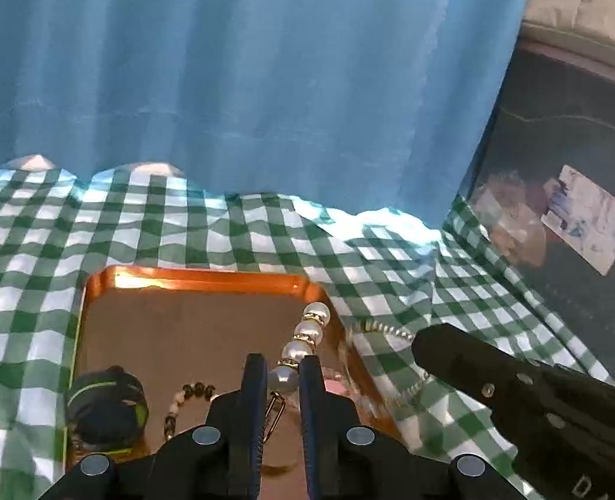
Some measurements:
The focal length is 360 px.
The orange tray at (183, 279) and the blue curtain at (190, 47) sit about 32 cm from each other.
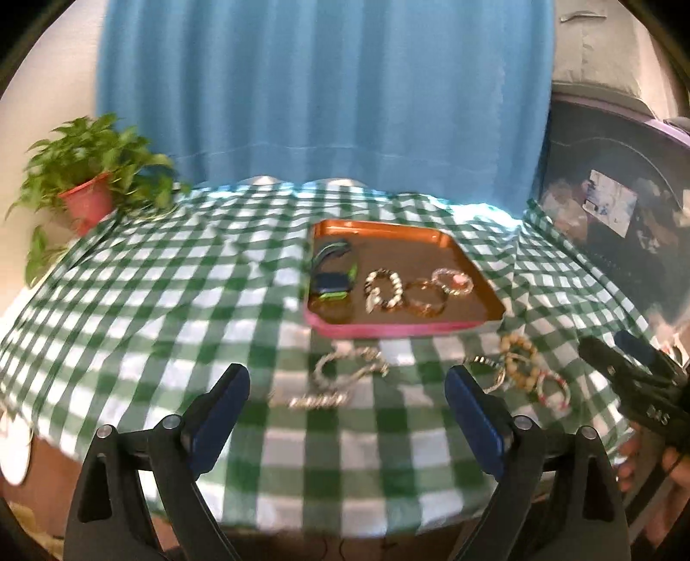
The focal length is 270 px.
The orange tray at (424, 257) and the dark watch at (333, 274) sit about 18 cm from each other.
